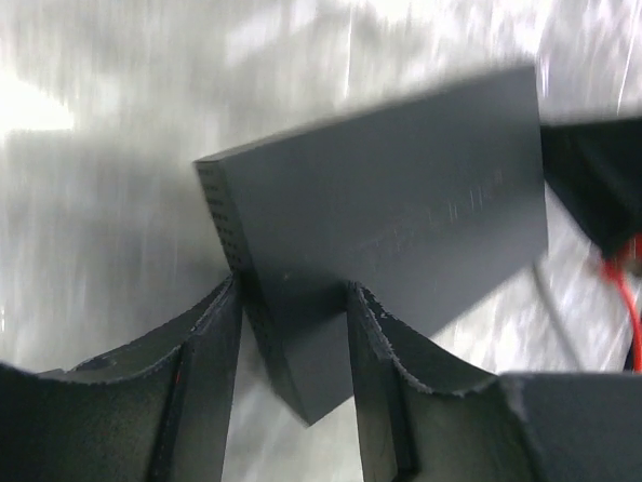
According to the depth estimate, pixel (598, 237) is 19.3 cm from the camera.
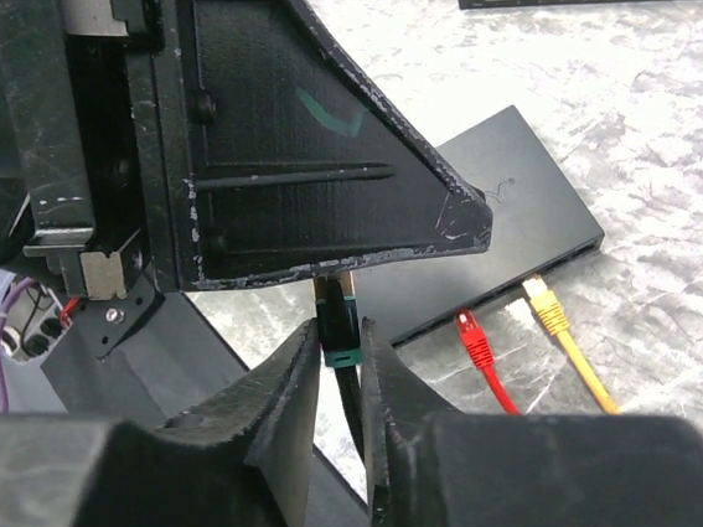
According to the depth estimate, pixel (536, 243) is 26.9 cm from the camera.
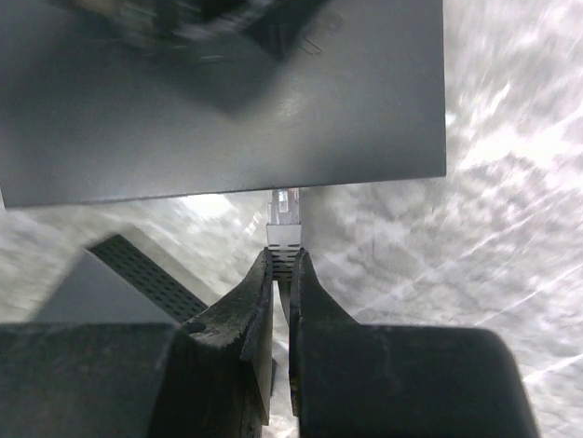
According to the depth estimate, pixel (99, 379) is 3.2 cm from the camera.
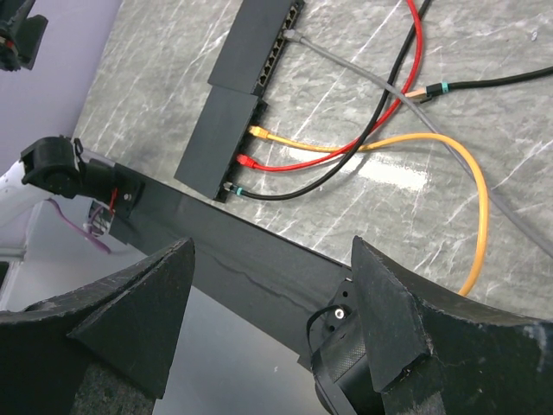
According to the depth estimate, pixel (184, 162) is 52.6 cm from the camera.
